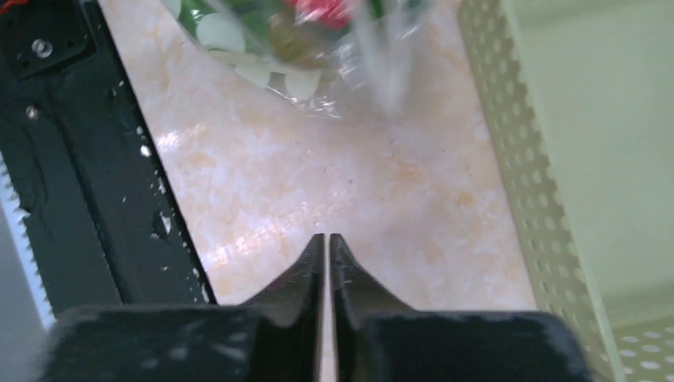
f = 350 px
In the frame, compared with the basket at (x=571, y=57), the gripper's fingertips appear lower.
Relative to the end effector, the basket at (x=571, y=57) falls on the right.
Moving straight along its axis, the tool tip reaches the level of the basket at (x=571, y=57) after 0.178 m.
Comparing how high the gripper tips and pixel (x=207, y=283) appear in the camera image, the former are higher.
